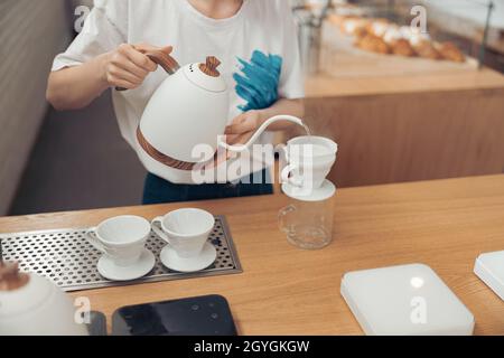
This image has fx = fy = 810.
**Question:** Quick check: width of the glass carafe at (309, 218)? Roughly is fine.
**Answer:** 0.1 m

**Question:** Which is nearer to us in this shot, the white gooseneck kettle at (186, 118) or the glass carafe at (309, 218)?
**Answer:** the white gooseneck kettle

